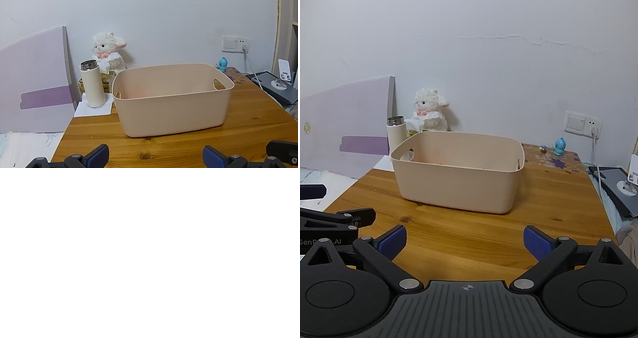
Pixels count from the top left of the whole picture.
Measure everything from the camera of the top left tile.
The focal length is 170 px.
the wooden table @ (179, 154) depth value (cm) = 36.5
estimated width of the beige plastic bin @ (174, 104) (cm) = 26.8
